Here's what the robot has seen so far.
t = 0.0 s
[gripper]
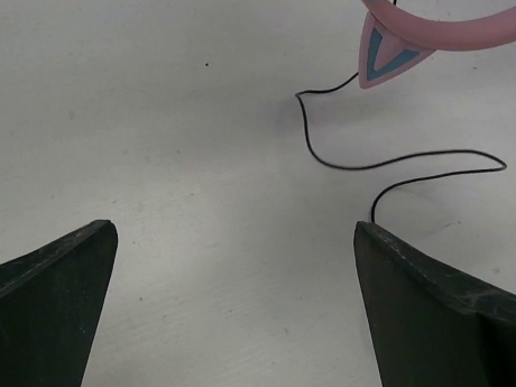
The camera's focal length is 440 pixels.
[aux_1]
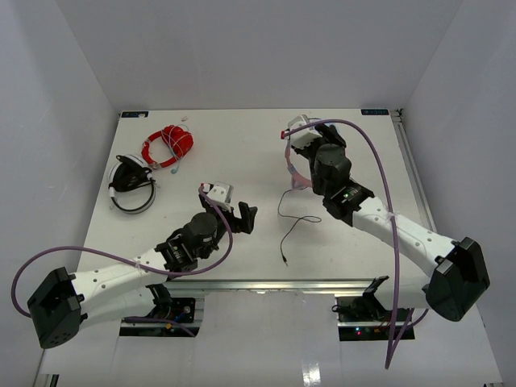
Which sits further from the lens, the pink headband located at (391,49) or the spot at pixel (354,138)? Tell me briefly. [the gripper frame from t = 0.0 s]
The spot at pixel (354,138) is the more distant one.
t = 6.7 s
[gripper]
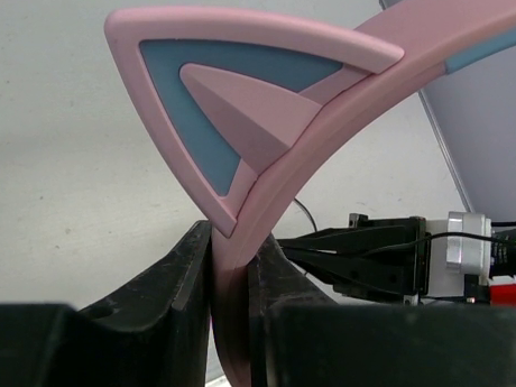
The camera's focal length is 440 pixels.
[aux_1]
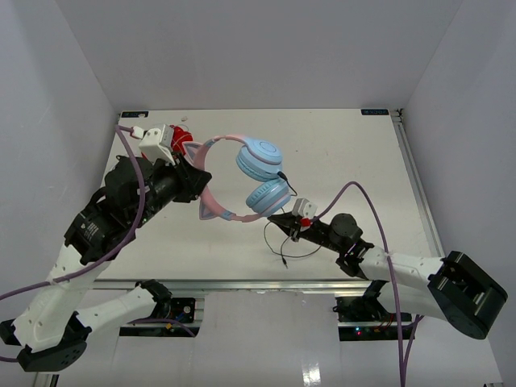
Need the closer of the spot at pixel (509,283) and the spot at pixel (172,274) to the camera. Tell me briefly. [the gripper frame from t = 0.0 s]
Pretty sure it's the spot at pixel (172,274).
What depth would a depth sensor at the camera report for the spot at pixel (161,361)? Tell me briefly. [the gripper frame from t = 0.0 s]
Approximately 281 mm.
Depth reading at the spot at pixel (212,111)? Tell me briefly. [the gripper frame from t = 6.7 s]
86 mm.
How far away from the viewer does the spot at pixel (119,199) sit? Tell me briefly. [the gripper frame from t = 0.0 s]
The depth is 323 mm.
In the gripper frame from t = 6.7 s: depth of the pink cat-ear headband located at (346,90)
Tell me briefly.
Estimated at 84 mm.
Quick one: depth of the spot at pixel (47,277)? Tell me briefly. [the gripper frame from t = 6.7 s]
Around 447 mm.
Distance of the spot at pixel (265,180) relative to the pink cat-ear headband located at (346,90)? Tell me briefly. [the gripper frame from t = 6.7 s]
I get 25 mm.
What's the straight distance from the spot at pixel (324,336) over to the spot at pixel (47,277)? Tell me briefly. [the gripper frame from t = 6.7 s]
About 475 mm apart.
